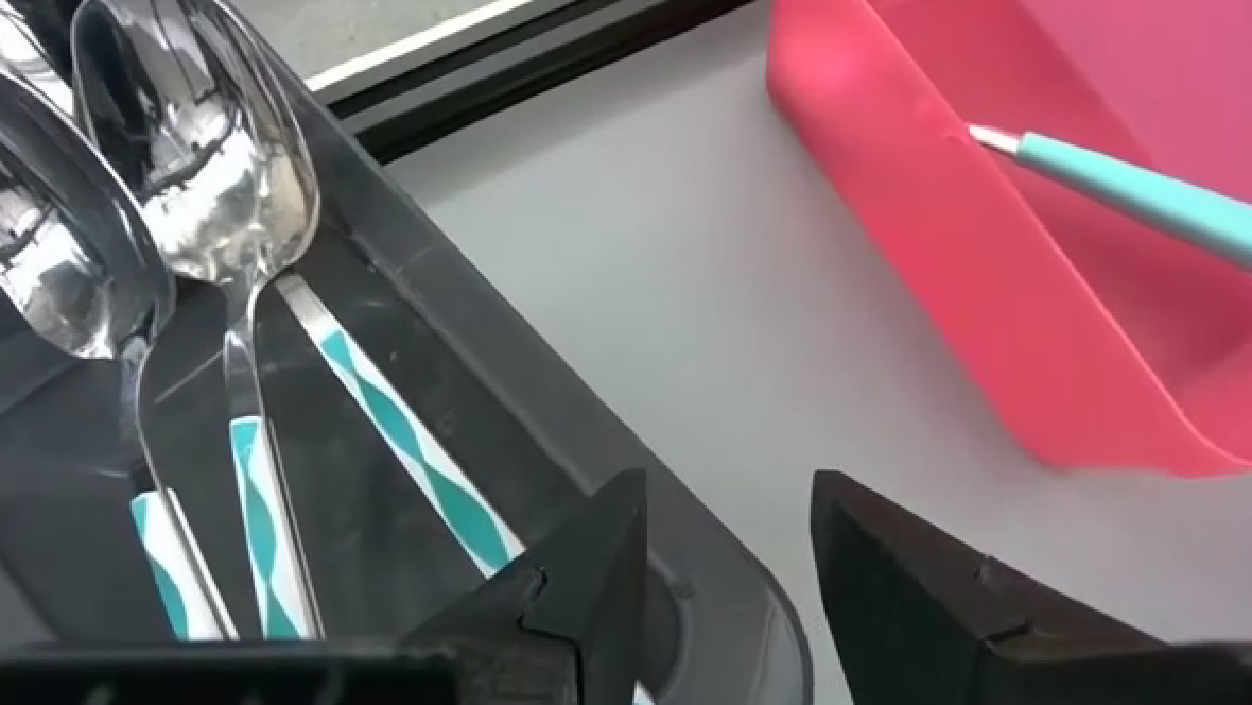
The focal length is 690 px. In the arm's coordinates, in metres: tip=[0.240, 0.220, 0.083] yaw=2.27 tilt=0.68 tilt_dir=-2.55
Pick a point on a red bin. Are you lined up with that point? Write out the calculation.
Red bin: at (983, 268)
Spot straight below the gripper: (681, 544)
Error right in the image ~ 0.075 m
Error up in the image ~ 0.065 m
Image right, in the arm's axes = (cos(yaw), sin(yaw)) = (cos(2.27), sin(2.27)) = (-0.644, 0.765)
Image up, in the arm's axes = (-sin(yaw), cos(yaw)) = (-0.765, -0.644)
Move = error right * image right + error up * image up = 0.075 * (-0.644, 0.765) + 0.065 * (-0.765, -0.644) = (-0.098, 0.016) m
Goal = tip + move = (0.240, 0.220) + (-0.098, 0.016) = (0.142, 0.236) m
Distance to move = sqrt((-0.098)**2 + 0.016**2) = 0.099 m
Lined up (within 0.02 m)? 0.099 >= 0.02, so no
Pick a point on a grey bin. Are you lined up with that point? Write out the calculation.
Grey bin: at (518, 444)
Spot straight below the gripper: (681, 544)
Error right in the image ~ -0.046 m
Error up in the image ~ 0.027 m
Image right, in the arm's axes = (cos(yaw), sin(yaw)) = (cos(2.27), sin(2.27)) = (-0.644, 0.765)
Image up, in the arm's axes = (-sin(yaw), cos(yaw)) = (-0.765, -0.644)
Move = error right * image right + error up * image up = -0.046 * (-0.644, 0.765) + 0.027 * (-0.765, -0.644) = (0.009, -0.053) m
Goal = tip + move = (0.240, 0.220) + (0.009, -0.053) = (0.249, 0.167) m
Distance to move = sqrt(0.009**2 + (-0.053)**2) = 0.054 m
Lined up (within 0.02 m)? 0.054 >= 0.02, so no
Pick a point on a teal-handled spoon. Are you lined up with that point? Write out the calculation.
Teal-handled spoon: at (1174, 202)
Spot straight below the gripper: (681, 544)
Error right in the image ~ 0.142 m
Error up in the image ~ 0.095 m
Image right, in the arm's axes = (cos(yaw), sin(yaw)) = (cos(2.27), sin(2.27)) = (-0.644, 0.765)
Image up, in the arm's axes = (-sin(yaw), cos(yaw)) = (-0.765, -0.644)
Move = error right * image right + error up * image up = 0.142 * (-0.644, 0.765) + 0.095 * (-0.765, -0.644) = (-0.164, 0.047) m
Goal = tip + move = (0.240, 0.220) + (-0.164, 0.047) = (0.076, 0.267) m
Distance to move = sqrt((-0.164)**2 + 0.047**2) = 0.171 m
Lined up (within 0.02 m)? 0.171 >= 0.02, so no
